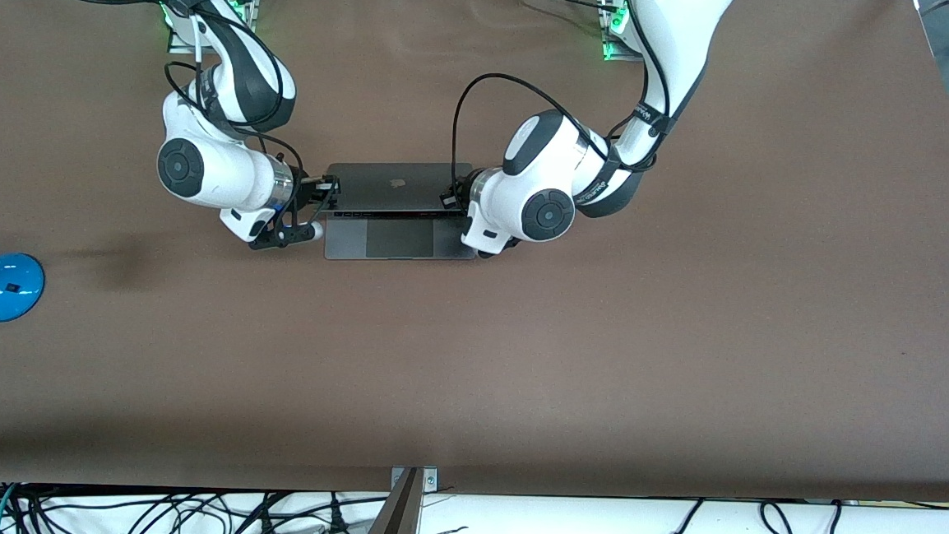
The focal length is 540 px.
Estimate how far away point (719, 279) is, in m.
1.080
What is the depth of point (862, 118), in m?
1.203
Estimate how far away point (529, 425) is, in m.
0.990
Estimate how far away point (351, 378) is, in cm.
101.6
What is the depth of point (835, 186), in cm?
114.8
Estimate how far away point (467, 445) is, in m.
0.979
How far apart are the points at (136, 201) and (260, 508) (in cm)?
66.4
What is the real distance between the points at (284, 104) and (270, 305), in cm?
50.7
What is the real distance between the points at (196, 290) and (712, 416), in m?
1.019
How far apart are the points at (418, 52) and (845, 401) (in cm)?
111.4
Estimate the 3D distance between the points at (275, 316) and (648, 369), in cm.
72.6
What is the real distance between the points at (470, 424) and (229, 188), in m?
0.616
